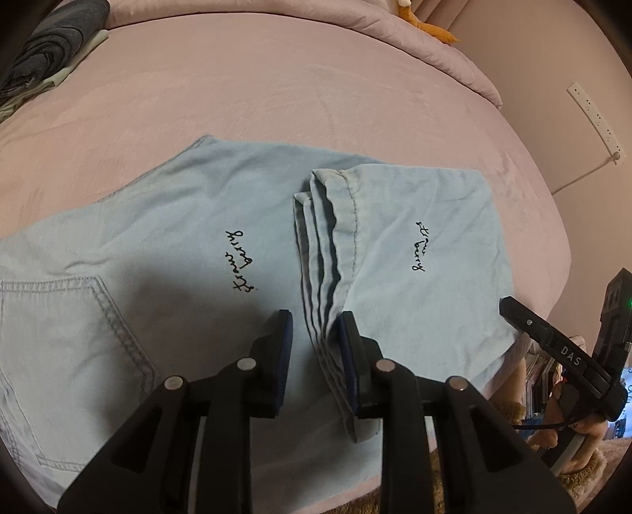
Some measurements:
Which has the larger distance to the camera, point 297,369 or point 496,165?
point 496,165

Which lies at a shorter distance from the camera: point 203,360 or point 268,118?
point 203,360

Report the point-to-point distance between the stacked hems located at 324,253 and point 268,118. Report lengths in centimeters.
12.2

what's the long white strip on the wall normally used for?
plugging in electrical devices

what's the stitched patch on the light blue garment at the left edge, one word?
pocket

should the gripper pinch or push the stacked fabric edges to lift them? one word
pinch

Looking from the camera, how much further away is point 483,234 than the stacked hems located at 324,253 in centimeters?
5.7

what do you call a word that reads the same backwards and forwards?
a palindrome

